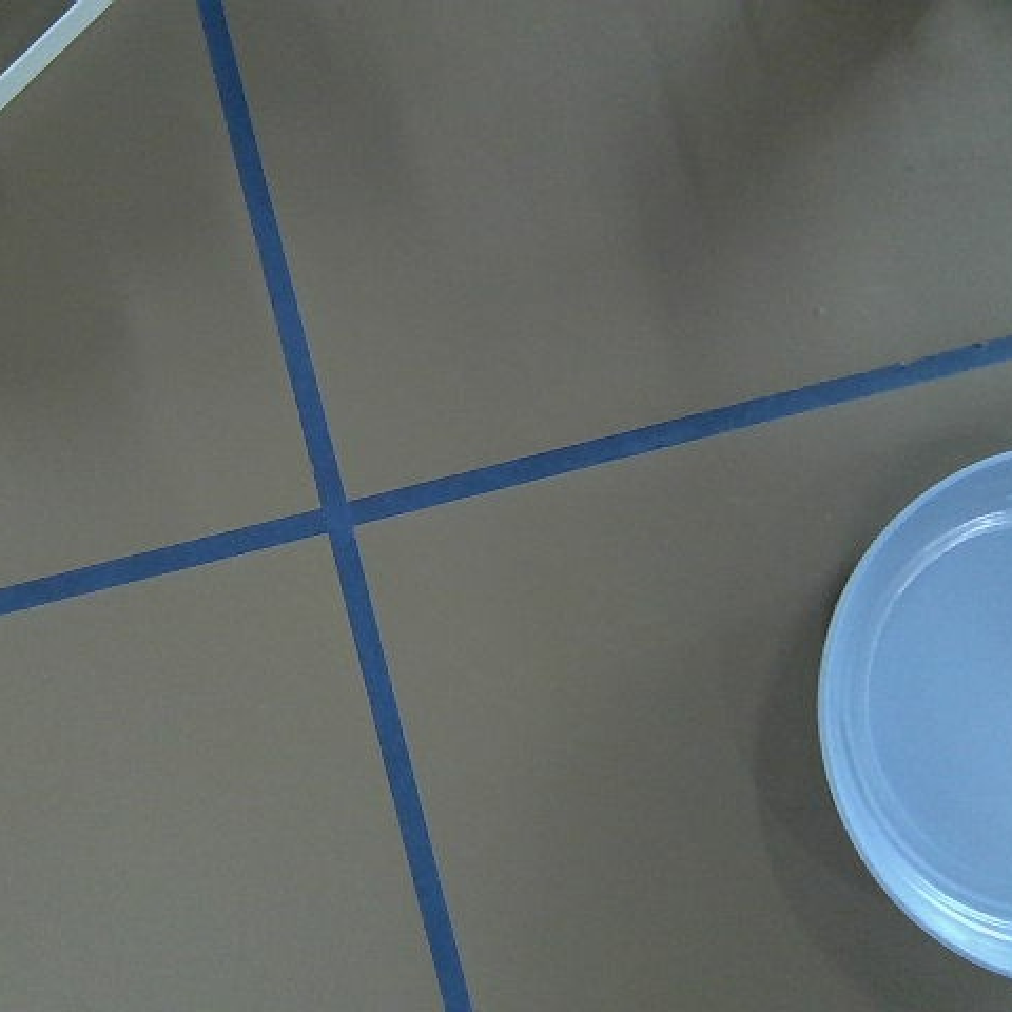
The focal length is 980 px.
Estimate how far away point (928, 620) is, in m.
0.384
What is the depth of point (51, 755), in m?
0.373
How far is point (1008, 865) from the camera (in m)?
0.380
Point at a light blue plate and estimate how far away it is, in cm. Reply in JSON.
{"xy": [964, 665], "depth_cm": 38.4}
